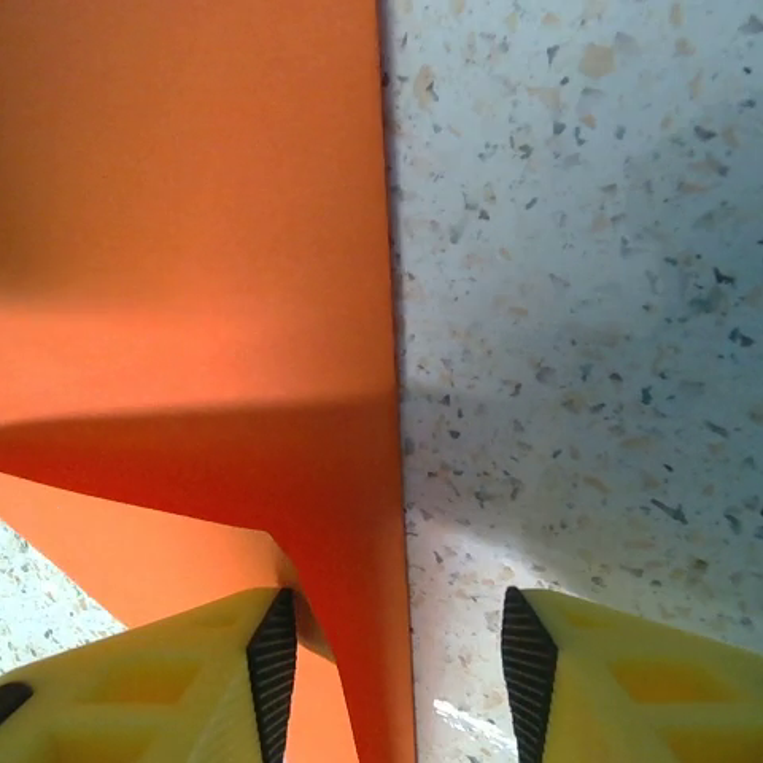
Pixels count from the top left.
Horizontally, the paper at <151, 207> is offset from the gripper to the left.
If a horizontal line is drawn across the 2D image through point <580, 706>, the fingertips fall above it.
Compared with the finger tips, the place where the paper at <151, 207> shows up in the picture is higher.
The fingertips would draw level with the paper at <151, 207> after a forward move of 0.045 m.
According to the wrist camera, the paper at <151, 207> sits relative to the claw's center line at 0.052 m up.
